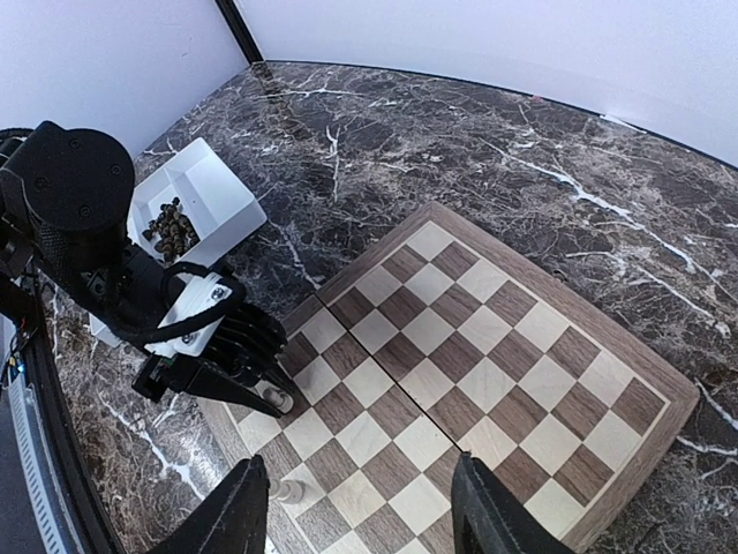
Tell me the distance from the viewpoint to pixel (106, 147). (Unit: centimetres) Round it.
16 cm
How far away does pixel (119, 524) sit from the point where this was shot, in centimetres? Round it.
29 cm
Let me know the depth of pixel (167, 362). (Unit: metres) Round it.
0.21 m
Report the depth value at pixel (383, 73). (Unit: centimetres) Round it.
60 cm
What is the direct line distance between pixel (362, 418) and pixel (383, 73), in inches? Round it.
22 in
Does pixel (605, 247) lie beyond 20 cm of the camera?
Yes
